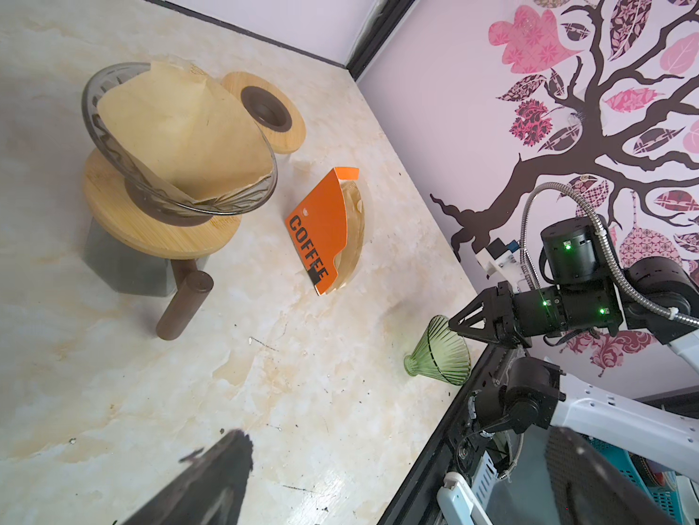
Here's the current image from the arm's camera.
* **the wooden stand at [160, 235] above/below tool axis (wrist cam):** 0.8 centimetres up.
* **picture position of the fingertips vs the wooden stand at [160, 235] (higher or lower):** Lower.
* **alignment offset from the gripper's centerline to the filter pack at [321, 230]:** 9.2 centimetres left and 5.3 centimetres down.
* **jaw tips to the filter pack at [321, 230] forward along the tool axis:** 32.5 centimetres.
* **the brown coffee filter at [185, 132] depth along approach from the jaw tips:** 18.9 centimetres.
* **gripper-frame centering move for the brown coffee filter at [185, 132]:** 15.3 centimetres left and 6.8 centimetres up.
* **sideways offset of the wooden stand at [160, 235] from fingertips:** 16.5 centimetres left.
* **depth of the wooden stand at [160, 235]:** 22.2 centimetres.
